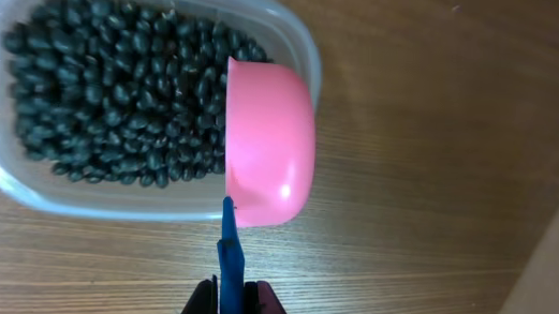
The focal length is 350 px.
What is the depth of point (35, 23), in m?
0.153
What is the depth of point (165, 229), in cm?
27.3
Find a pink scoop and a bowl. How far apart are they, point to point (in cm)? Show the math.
Pink scoop: at (271, 122), depth ≈ 15.2 cm
Bowl: at (223, 0), depth ≈ 15.7 cm
Difference in the image plane ≈ 6.0 cm
Depth difference = 15.7 - 15.2 = 0.5 cm
Distance = √(difference in the image plane² + depth difference²) = √(6.0² + 0.5²) = 6.0 cm
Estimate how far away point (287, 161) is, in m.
0.154
